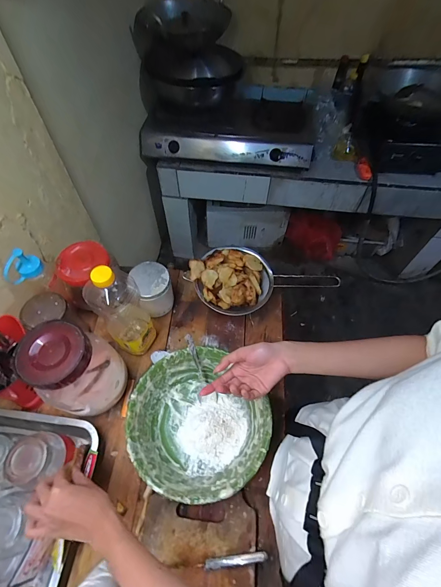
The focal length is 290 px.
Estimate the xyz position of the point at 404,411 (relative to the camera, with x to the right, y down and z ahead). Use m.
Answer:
(0.150, 0.096, 0.239)

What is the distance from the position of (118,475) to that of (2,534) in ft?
0.556

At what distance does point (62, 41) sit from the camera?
0.980m

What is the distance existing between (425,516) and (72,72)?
4.720 feet

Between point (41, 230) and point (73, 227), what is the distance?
131 mm

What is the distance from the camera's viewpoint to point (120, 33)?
1.003 m

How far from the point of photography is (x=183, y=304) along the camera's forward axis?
0.697m

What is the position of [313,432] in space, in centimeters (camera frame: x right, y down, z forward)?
(13.2, 19.7, 41.4)

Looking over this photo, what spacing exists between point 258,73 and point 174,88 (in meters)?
0.511

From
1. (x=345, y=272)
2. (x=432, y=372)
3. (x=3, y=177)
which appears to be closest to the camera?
(x=432, y=372)

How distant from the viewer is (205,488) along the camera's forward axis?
46.1 cm

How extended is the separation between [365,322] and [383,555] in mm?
1560

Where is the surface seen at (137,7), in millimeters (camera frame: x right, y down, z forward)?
(-270, -927, 948)

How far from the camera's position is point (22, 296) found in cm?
64.5

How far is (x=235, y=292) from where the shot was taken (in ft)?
2.013

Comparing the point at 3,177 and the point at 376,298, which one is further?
the point at 376,298

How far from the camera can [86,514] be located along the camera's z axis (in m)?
0.377

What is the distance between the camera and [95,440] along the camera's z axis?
52.0 cm

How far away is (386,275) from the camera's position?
1707mm

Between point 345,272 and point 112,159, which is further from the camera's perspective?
point 345,272

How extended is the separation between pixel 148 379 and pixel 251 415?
0.672 feet

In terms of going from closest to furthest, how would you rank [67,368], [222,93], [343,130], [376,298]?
[67,368] < [222,93] < [343,130] < [376,298]

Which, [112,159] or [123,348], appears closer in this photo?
[123,348]
